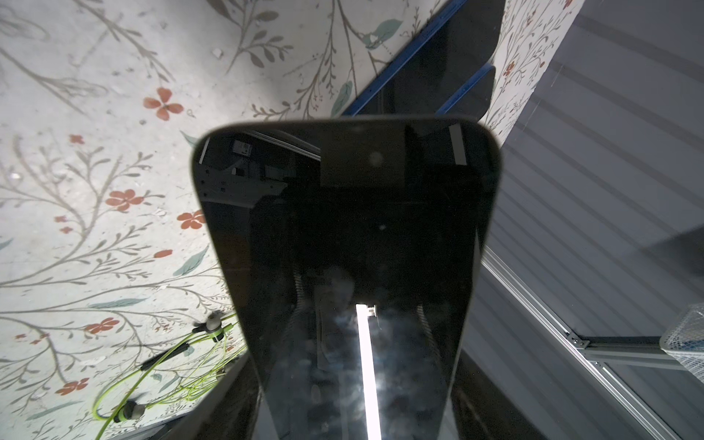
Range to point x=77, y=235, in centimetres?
11.4

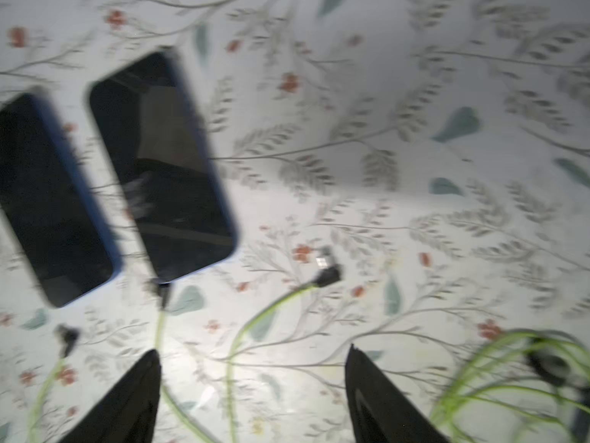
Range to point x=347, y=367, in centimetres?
10.1

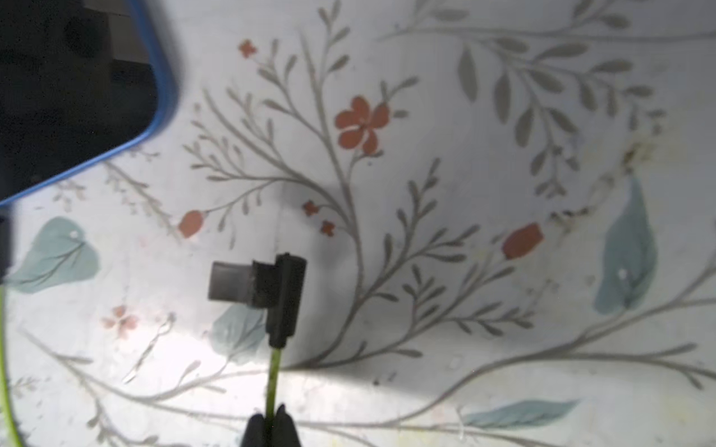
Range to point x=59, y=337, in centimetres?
10.0

